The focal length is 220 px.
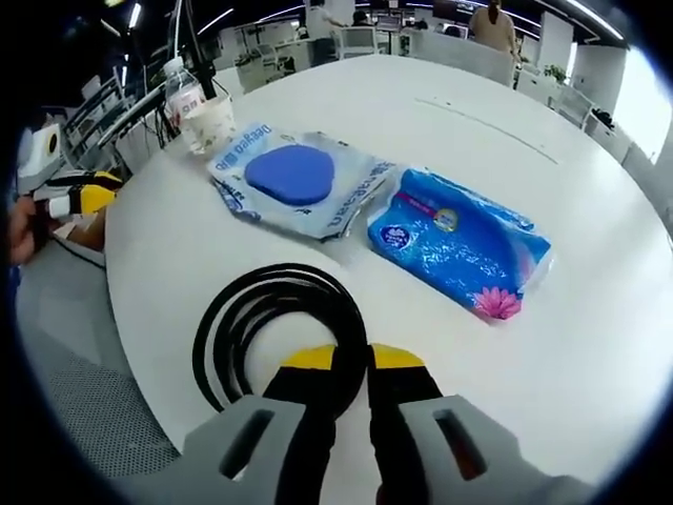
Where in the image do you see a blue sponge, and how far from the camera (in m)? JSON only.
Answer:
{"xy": [294, 177], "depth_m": 0.199}

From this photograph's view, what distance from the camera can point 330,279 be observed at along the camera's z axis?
0.469 feet

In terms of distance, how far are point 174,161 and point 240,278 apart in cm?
34.1

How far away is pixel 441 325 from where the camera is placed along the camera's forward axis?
12.7cm

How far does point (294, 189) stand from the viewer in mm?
190

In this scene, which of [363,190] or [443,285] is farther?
[363,190]

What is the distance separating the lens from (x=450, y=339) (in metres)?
0.121

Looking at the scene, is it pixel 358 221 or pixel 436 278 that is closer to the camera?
pixel 436 278

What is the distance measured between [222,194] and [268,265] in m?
0.124

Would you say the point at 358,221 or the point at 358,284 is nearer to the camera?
the point at 358,284

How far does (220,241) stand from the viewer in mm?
178

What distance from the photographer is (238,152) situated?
0.231 metres

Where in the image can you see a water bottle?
(181, 89)

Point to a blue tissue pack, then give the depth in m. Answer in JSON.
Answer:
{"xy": [462, 240], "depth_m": 0.151}

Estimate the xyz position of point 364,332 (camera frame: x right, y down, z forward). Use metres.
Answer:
(0.011, 0.052, 0.126)

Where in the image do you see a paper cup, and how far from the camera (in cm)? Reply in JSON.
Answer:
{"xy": [210, 124], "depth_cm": 20.7}

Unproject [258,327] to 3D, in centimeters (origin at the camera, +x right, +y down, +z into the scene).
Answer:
(-5.9, 5.4, 13.3)

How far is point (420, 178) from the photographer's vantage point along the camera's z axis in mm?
154

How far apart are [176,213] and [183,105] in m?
0.165

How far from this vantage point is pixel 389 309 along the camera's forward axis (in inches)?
5.39

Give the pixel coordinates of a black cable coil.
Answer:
(276, 279)

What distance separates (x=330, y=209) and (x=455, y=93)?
0.468m
